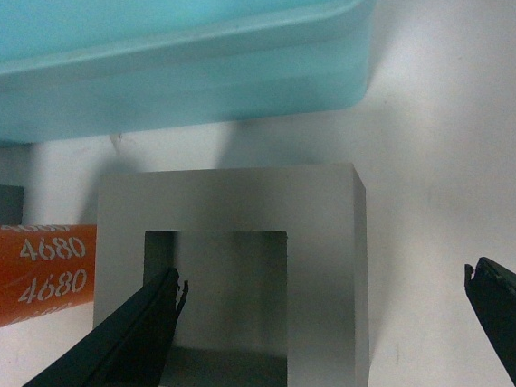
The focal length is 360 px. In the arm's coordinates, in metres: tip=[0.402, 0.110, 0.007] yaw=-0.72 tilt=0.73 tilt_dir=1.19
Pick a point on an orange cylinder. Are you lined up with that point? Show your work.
Orange cylinder: pixel (41, 264)
Spot straight below the gripper: (313, 269)
Error right in the image ≈ -0.130 m
Error up in the image ≈ -0.004 m
Image right, in the arm's axes = (cos(yaw), sin(yaw)) = (cos(-0.72), sin(-0.72)) = (0.752, -0.659)
Image up, in the arm's axes = (-sin(yaw), cos(yaw)) = (0.659, 0.752)
Move = error right * image right + error up * image up = -0.130 * (0.752, -0.659) + (-0.004) * (0.659, 0.752) = (-0.100, 0.083) m
Goal = tip + move = (0.402, 0.110) + (-0.100, 0.083) = (0.302, 0.193) m
Distance to move = sqrt((-0.100)^2 + 0.083^2) = 0.130 m
Lined up (within 0.02 m)? 0.130 >= 0.02, so no
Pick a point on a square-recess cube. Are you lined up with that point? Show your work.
Square-recess cube: pixel (301, 347)
Spot straight below the gripper: (313, 269)
Error right in the image ≈ -0.004 m
Error up in the image ≈ -0.023 m
Image right, in the arm's axes = (cos(yaw), sin(yaw)) = (cos(-0.72), sin(-0.72)) = (0.752, -0.659)
Image up, in the arm's axes = (-sin(yaw), cos(yaw)) = (0.659, 0.752)
Move = error right * image right + error up * image up = -0.004 * (0.752, -0.659) + (-0.023) * (0.659, 0.752) = (-0.018, -0.015) m
Goal = tip + move = (0.402, 0.110) + (-0.018, -0.015) = (0.384, 0.095) m
Distance to move = sqrt((-0.018)^2 + (-0.015)^2) = 0.023 m
Lined up (within 0.02 m)? 0.023 >= 0.02, so no
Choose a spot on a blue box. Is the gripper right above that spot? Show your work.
Blue box: pixel (101, 50)
Spot straight below the gripper: (313, 269)
Error right in the image ≈ -0.065 m
Error up in the image ≈ 0.068 m
Image right, in the arm's axes = (cos(yaw), sin(yaw)) = (cos(-0.72), sin(-0.72)) = (0.752, -0.659)
Image up, in the arm's axes = (-sin(yaw), cos(yaw)) = (0.659, 0.752)
Move = error right * image right + error up * image up = -0.065 * (0.752, -0.659) + 0.068 * (0.659, 0.752) = (-0.004, 0.094) m
Goal = tip + move = (0.402, 0.110) + (-0.004, 0.094) = (0.398, 0.204) m
Distance to move = sqrt((-0.004)^2 + 0.094^2) = 0.094 m
Lined up (within 0.02 m)? 0.094 >= 0.02, so no
